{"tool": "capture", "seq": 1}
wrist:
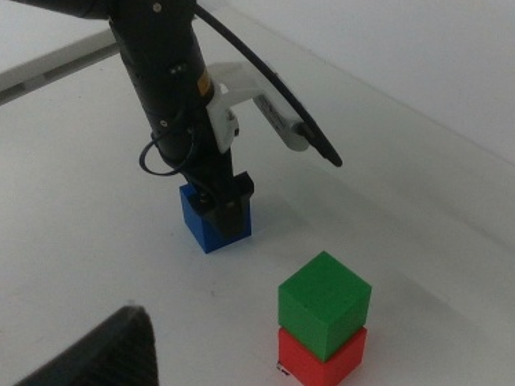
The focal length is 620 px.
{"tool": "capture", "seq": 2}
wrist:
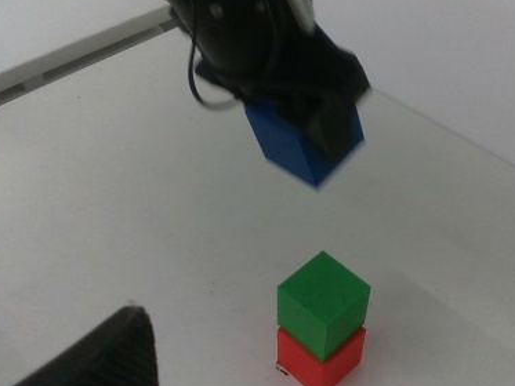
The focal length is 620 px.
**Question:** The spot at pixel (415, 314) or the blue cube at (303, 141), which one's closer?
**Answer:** the blue cube at (303, 141)

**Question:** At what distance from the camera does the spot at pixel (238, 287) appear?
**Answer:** 0.576 metres

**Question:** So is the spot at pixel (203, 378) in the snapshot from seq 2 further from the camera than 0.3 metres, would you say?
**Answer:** yes

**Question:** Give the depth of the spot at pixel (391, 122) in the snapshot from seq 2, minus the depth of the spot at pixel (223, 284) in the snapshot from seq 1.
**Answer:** 0.154 metres

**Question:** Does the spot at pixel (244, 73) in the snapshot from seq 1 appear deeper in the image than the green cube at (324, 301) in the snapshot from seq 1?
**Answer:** yes

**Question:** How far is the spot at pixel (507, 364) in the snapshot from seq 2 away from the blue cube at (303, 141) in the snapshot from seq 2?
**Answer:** 0.307 metres

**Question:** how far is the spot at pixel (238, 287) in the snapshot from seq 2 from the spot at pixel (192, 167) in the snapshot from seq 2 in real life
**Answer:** 0.165 metres

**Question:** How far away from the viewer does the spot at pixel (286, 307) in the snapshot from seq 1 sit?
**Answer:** 0.462 metres

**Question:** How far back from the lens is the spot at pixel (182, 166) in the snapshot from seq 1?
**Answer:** 0.510 metres

